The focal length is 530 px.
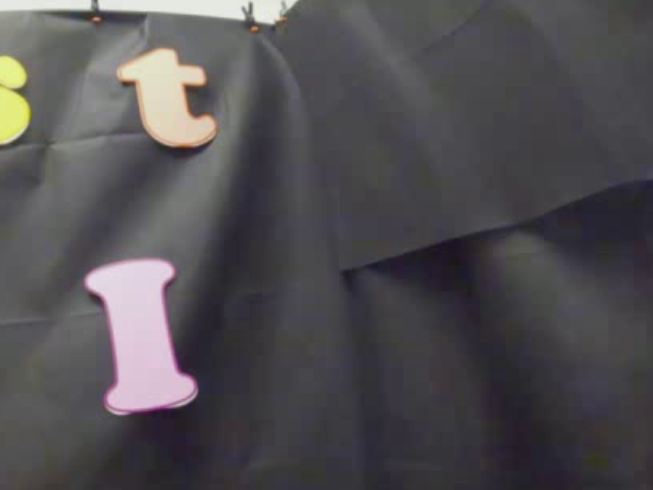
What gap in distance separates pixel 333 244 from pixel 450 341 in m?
0.36

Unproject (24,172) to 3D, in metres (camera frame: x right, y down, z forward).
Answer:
(-0.548, -0.171, 0.839)

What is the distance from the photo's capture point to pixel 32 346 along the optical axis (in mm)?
748

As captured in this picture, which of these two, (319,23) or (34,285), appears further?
(319,23)

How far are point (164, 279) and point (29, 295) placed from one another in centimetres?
24.7

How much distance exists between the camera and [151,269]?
0.89 m

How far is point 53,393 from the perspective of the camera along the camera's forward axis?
0.74 metres

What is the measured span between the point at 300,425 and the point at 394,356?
0.777 feet

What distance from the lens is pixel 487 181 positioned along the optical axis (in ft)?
2.71

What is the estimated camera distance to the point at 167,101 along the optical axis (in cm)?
104.7

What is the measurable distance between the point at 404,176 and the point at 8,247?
74.8 cm

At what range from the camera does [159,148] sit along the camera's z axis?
999 mm

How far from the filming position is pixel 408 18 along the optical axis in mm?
932

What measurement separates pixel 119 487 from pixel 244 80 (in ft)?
3.34

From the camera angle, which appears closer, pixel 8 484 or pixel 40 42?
pixel 8 484

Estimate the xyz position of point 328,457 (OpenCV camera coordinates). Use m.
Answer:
(0.036, 0.464, 0.965)

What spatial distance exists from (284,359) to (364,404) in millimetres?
203

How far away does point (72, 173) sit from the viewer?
34.93 inches

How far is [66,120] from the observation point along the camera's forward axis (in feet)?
3.03

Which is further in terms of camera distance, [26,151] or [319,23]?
[319,23]

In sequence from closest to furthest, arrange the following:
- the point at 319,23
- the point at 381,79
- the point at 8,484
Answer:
the point at 8,484 < the point at 381,79 < the point at 319,23

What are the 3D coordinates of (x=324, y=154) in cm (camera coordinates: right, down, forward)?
(0.6, -22.5, 115.5)

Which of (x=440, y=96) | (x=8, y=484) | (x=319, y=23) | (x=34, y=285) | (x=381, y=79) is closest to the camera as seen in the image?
(x=8, y=484)
